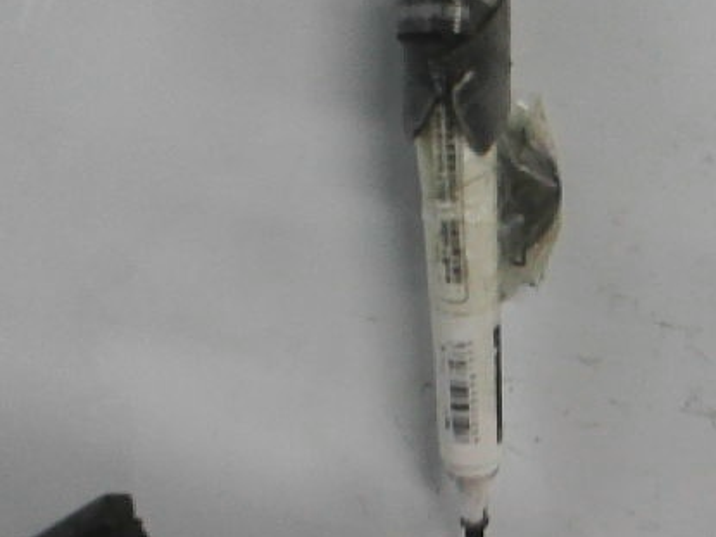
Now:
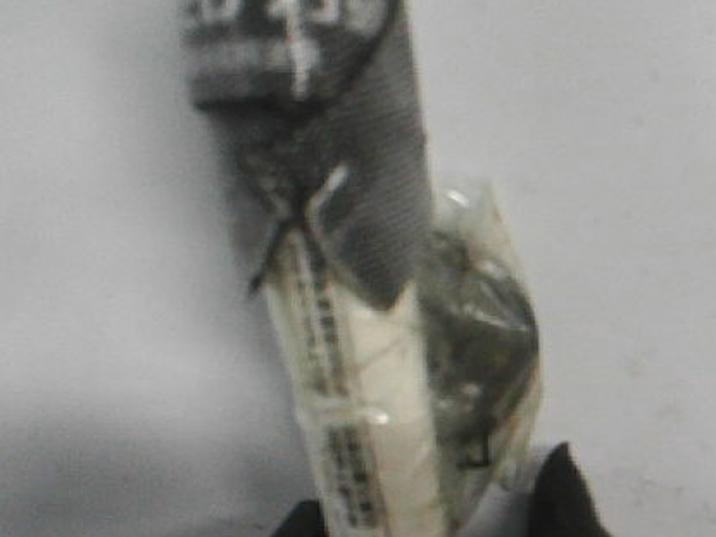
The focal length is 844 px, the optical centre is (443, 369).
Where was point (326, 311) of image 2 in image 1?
[451, 151]
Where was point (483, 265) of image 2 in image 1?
[533, 143]
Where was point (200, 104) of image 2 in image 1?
[403, 34]
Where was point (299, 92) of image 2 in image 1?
[457, 30]
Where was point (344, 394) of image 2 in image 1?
[454, 200]
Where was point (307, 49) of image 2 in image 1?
[463, 10]
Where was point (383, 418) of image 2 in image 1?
[473, 217]
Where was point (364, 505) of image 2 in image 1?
[456, 269]
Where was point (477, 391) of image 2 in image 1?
[522, 219]
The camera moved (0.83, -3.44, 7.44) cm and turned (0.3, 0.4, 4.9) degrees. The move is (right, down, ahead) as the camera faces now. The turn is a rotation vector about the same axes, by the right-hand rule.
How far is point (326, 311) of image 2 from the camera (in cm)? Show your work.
In image 1: (451, 151)
Lens distortion: small
Without the rotation = (451, 151) rotated by (-0.3, -0.4, -4.9) degrees = (427, 156)
Shift in y = 156 − 311 = -155 px
Pixels from centre = 156 − 369 = -213 px
Depth = (focal length × move down − pixels from centre × move ahead) / shift = (844 × (-3.44) − (-213) × 7.44) / (-155) = (-2903.36 − (-1584.72)) / (-155) = -1318.64 / (-155) = 8.5 cm
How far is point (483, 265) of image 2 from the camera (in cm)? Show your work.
In image 1: (533, 143)
Lens distortion: small
Without the rotation = (533, 143) rotated by (-0.3, -0.4, -4.9) degrees = (508, 141)
Shift in y = 141 − 265 = -124 px
Pixels from centre = 141 − 369 = -228 px
Depth = (focal length × move down − pixels from centre × move ahead) / shift = (844 × (-3.44) − (-228) × 7.44) / (-124) = (-2903.36 − (-1696.32)) / (-124) = -1207.04 / (-124) = 9.7 cm
